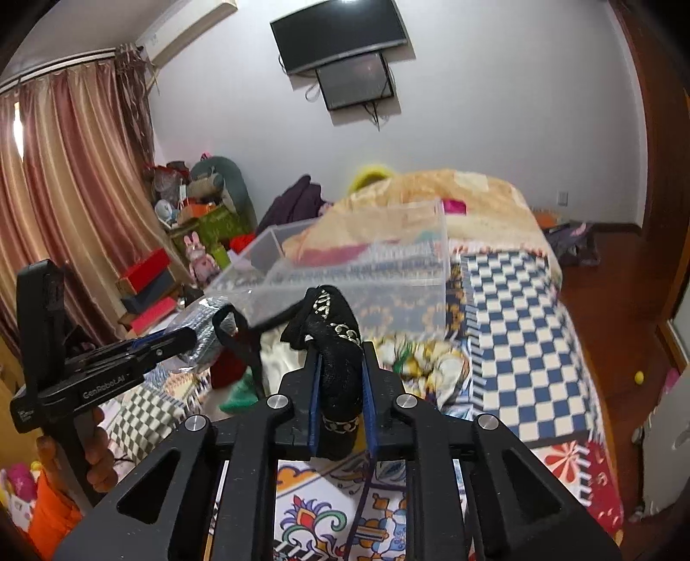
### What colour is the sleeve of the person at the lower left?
Orange

### What's the 3D distance the spot at x=338, y=341 to the surface at x=241, y=351, in cm? Leave out the unit.
10.0

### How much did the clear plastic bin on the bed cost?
Can't tell from the photo

### How far away does the surface at x=302, y=57 sit from the point where this was shot, in cm? Leave out the unit.
110.8

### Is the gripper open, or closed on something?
Closed on a black patterned item

### How much farther than the spot at x=338, y=341 is the yellow patterned cloth at x=428, y=363 from the camera, in cm? Leave out the unit.
8.7

### Depth order question: does the surface at x=197, y=177 come after the surface at x=115, y=297 going away from the camera? True or false?
true

